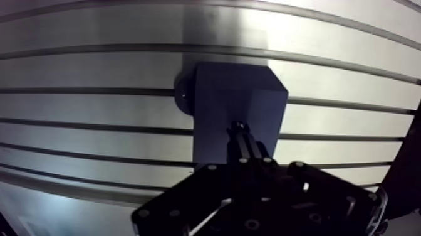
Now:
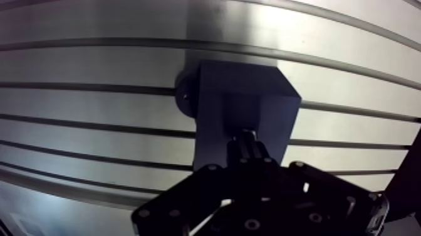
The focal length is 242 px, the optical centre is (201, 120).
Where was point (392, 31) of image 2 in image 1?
[378, 27]
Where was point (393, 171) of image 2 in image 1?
[389, 163]
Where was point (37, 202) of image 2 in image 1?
[44, 203]
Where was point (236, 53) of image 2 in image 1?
[229, 54]
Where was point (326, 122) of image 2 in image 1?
[318, 117]
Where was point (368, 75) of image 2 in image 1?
[357, 70]
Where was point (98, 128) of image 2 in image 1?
[101, 129]
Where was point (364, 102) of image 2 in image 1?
[354, 96]
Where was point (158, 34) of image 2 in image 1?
[156, 39]
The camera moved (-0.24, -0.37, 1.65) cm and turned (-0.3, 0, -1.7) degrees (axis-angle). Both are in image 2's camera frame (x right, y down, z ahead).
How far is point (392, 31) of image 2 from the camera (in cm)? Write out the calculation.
In image 1: (378, 27)
Lens distortion: too large to triangulate
Depth: about 19.1 cm
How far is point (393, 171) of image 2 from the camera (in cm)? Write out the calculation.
In image 1: (389, 163)
Lens distortion: too large to triangulate
Depth: about 30.3 cm
